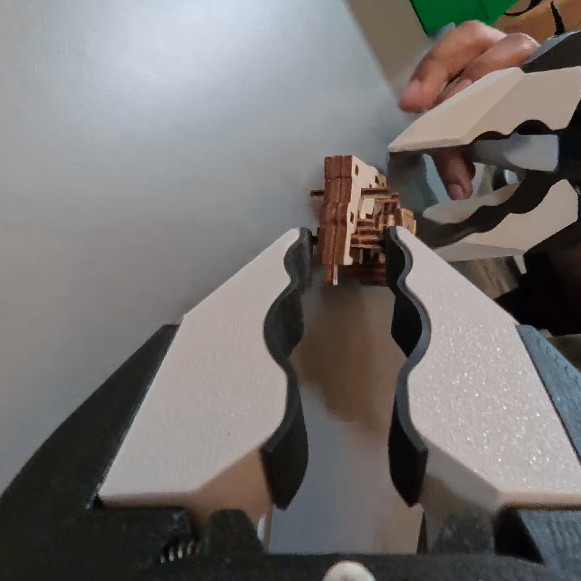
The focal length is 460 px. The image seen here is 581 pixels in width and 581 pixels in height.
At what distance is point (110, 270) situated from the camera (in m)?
0.12

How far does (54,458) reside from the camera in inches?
2.95

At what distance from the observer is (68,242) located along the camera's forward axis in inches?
4.61

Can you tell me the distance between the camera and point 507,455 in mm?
66

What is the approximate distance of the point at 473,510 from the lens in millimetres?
64

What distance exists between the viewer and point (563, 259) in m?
0.37

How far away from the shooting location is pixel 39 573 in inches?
2.42
